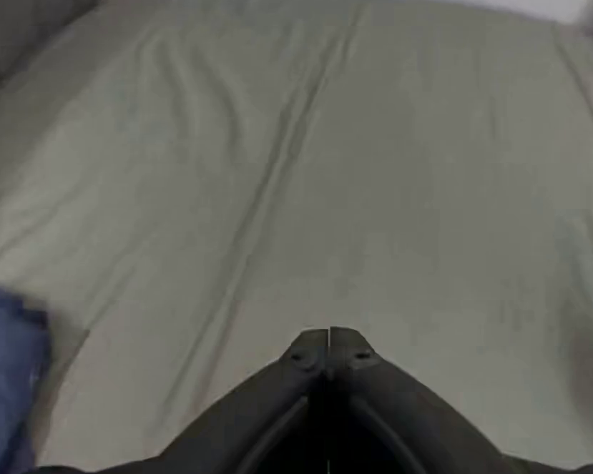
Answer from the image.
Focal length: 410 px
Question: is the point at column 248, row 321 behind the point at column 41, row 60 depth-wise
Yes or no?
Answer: No

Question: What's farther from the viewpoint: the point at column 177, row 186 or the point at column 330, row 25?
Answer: Probably the point at column 330, row 25.

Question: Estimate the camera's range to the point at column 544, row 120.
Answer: 0.554 meters from the camera.

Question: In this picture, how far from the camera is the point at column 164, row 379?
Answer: About 0.314 meters.

